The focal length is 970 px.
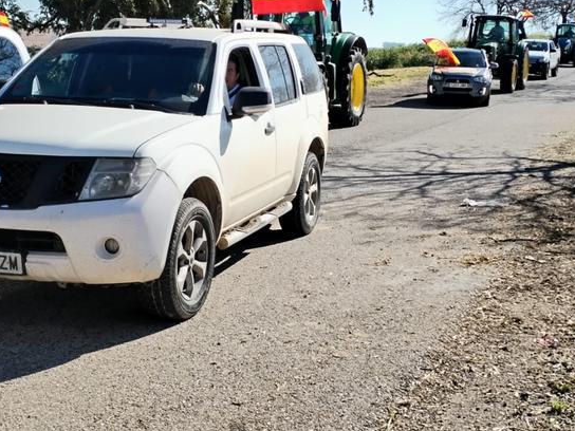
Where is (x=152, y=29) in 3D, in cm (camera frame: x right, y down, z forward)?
(-102, -141, 729)

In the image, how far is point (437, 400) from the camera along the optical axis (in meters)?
4.71

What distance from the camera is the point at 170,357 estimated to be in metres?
5.24

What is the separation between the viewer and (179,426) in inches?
171

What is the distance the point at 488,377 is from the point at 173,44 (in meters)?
3.25

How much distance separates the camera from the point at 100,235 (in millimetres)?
5196

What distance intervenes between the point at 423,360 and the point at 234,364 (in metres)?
1.02

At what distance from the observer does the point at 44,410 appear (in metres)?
4.47

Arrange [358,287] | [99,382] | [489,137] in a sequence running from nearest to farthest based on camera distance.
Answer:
1. [99,382]
2. [358,287]
3. [489,137]

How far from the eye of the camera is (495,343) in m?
5.57

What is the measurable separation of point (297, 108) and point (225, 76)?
137 centimetres

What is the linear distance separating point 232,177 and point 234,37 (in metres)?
1.21

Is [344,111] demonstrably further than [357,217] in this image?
Yes

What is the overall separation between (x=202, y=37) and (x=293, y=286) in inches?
74.3

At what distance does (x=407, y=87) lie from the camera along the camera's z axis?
3179cm

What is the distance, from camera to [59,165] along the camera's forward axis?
17.4 ft

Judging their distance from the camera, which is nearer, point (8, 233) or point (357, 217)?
point (8, 233)

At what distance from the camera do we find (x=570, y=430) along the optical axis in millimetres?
4369

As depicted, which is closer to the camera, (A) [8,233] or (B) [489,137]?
(A) [8,233]

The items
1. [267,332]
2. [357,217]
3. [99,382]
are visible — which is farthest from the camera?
[357,217]

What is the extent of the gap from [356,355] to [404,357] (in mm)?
258

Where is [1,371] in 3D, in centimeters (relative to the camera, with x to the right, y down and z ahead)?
(-148, 81, 497)

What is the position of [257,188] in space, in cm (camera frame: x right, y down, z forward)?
(-22, -20, 702)
